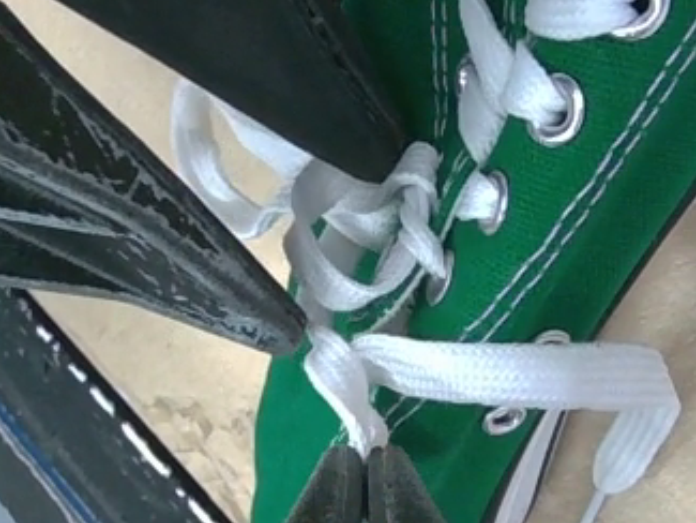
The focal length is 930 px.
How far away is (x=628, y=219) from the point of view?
13.7cm

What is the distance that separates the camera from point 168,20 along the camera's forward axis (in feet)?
0.519

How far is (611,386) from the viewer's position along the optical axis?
0.143 meters

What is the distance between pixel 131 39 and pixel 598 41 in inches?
3.29

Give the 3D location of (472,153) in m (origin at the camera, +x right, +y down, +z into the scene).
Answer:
(0.019, -0.016, 0.146)

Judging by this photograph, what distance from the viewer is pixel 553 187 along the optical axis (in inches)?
5.19

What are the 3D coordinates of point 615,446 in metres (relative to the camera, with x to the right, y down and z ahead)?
(0.057, 0.039, 0.192)

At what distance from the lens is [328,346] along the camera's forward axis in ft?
0.495

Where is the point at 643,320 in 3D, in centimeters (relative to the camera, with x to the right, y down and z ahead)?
(6.0, 1.2, 18.8)

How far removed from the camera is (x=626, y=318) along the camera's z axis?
0.191 meters

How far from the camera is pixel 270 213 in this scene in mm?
192

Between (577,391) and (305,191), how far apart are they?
0.196 feet

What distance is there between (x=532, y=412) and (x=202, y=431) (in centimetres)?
16.2

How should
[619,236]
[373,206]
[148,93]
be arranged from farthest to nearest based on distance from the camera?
[148,93], [373,206], [619,236]

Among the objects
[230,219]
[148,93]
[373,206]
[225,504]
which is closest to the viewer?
[373,206]

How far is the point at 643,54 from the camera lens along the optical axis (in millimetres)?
123

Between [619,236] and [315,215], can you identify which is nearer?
[619,236]

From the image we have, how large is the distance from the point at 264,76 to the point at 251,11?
0.043 ft

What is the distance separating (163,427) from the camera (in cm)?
31.6

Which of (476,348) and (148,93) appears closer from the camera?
(476,348)

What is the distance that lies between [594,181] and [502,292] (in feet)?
0.069

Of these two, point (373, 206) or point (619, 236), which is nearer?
point (619, 236)

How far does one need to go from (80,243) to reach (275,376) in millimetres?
81
